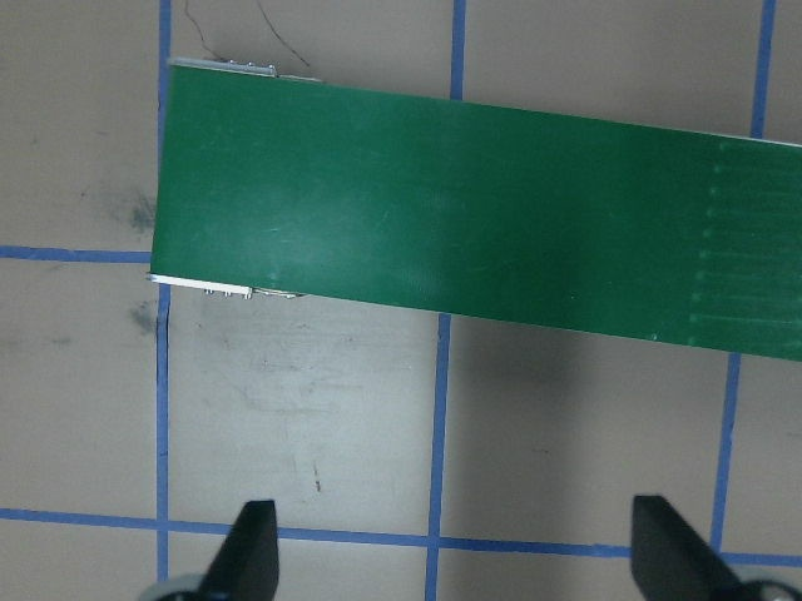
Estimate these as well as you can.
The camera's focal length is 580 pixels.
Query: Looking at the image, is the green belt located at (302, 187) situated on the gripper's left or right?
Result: Pretty sure it's left.
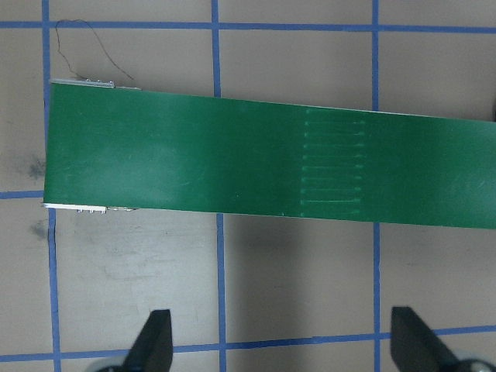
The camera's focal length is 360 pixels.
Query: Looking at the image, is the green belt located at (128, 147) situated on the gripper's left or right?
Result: Pretty sure it's left.
